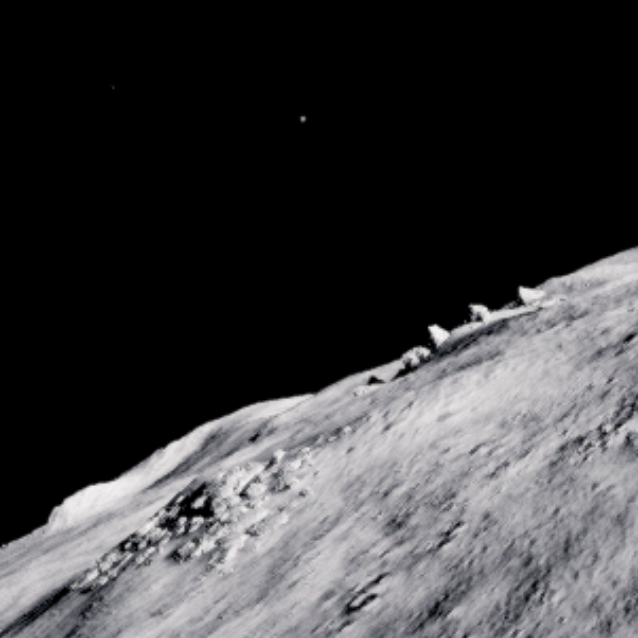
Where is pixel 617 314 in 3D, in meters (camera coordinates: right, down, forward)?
(17.95, 0.33, 42.60)

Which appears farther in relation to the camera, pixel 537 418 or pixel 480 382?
pixel 480 382

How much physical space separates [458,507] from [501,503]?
158 cm

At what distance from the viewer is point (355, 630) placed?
1656 cm

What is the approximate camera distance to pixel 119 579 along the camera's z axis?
1232 inches

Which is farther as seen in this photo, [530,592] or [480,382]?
[480,382]

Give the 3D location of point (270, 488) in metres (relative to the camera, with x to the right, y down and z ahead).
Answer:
(-2.42, 8.58, 32.17)

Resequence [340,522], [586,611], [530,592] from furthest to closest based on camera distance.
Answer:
1. [340,522]
2. [530,592]
3. [586,611]

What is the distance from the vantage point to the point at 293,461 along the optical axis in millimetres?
34444

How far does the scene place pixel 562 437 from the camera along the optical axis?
23654 mm

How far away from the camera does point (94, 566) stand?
38103 millimetres

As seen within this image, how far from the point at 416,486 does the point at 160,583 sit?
40.1ft

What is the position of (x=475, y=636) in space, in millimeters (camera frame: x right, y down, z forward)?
(3404, 7002, 13938)

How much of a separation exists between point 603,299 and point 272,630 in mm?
44378

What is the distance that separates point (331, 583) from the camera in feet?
66.1

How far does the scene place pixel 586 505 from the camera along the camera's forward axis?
17.9m

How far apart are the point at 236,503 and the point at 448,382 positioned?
1303cm

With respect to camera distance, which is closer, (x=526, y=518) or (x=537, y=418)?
(x=526, y=518)

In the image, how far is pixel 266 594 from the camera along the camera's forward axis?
21.6 meters

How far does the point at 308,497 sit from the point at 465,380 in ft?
37.9

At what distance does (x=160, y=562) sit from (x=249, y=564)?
7431 mm

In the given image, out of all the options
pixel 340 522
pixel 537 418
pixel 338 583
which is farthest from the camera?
pixel 537 418

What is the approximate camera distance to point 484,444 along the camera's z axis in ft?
86.6
